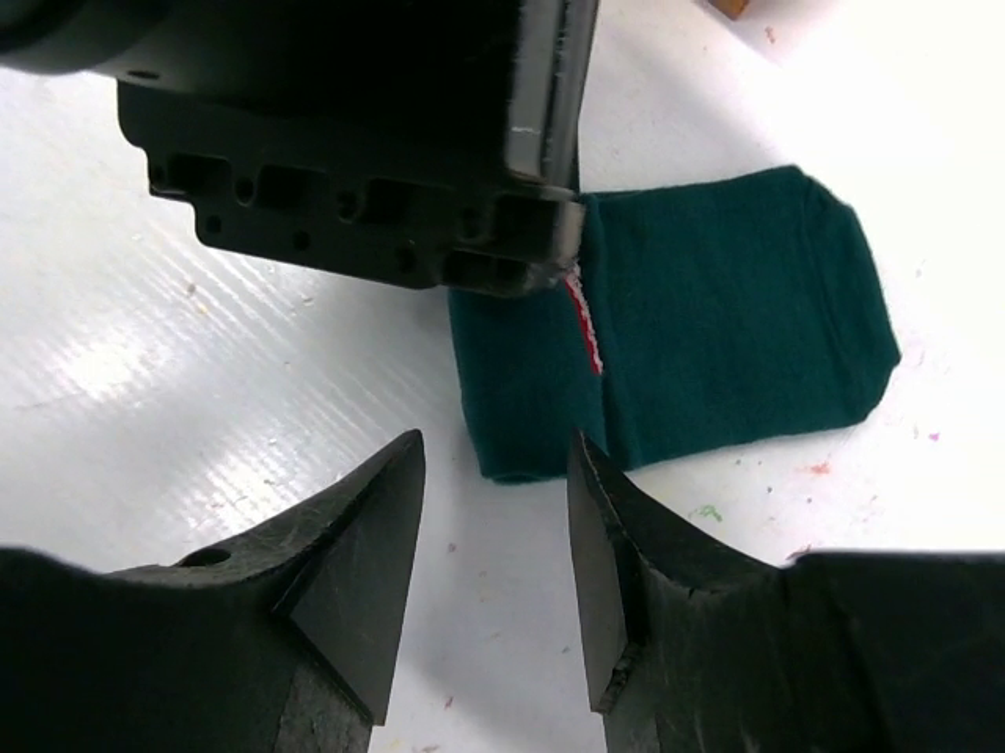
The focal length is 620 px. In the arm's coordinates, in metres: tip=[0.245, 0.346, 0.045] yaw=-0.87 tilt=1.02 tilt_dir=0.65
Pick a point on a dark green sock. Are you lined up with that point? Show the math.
Dark green sock: at (730, 306)
Where the gripper would land if lowered straight down: (489, 451)
Gap right in the image ≈ 0.075 m
Gap up in the image ≈ 0.045 m
Image right, in the arm's axes = (cos(yaw), sin(yaw)) = (cos(-0.87), sin(-0.87)) = (0.645, -0.764)
Image up, in the arm's axes = (-sin(yaw), cos(yaw)) = (0.764, 0.645)
Move = gap right × image right + gap up × image up = 0.075 × (0.645, -0.764) + 0.045 × (0.764, 0.645) = (0.083, -0.028) m
New position = tip + move = (0.245, 0.346) + (0.083, -0.028) = (0.328, 0.318) m
Length of the move = √(0.083² + (-0.028)²) = 0.088 m
Lined up (within 0.02 m)? 0.088 ≥ 0.02, so no
